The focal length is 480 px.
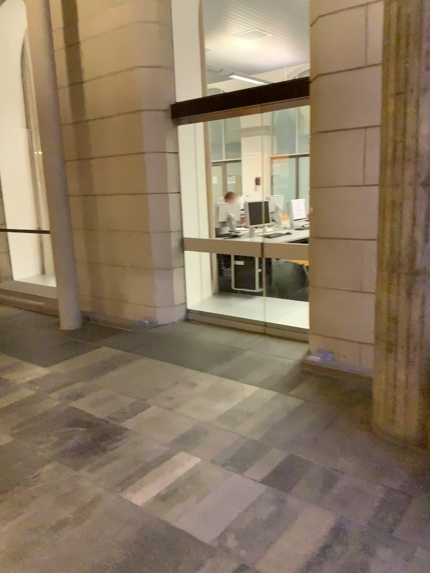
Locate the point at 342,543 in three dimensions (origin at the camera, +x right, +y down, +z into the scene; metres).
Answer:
(0.50, 1.03, 1.86)

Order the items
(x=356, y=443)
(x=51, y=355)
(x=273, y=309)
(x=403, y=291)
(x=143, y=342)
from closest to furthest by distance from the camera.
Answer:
(x=403, y=291), (x=356, y=443), (x=51, y=355), (x=143, y=342), (x=273, y=309)

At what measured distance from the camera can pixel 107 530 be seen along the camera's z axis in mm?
1989

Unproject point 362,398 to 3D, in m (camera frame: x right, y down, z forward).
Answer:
(0.97, 0.77, 3.10)

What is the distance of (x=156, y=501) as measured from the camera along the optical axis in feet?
7.08

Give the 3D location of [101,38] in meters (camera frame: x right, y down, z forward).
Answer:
(-1.11, -2.37, 4.65)

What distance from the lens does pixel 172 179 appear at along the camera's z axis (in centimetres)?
476

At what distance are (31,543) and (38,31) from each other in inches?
170

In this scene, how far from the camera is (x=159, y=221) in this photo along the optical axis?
482 cm

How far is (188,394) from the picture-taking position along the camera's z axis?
325 centimetres

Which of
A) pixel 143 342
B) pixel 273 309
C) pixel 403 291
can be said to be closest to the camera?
pixel 403 291

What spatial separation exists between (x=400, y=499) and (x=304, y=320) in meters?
2.46

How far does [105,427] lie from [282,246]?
2230 mm

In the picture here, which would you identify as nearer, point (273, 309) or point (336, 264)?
point (336, 264)

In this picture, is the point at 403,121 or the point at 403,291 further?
the point at 403,291

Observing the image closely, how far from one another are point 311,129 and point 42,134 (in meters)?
2.65

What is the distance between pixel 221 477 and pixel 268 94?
10.2ft

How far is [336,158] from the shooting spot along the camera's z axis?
11.4 ft

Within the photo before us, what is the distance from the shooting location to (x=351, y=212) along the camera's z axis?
137 inches

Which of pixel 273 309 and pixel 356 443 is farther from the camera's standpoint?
pixel 273 309

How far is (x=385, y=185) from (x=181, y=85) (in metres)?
3.02

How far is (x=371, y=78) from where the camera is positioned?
3.17m

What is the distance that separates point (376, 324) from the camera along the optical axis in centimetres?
255
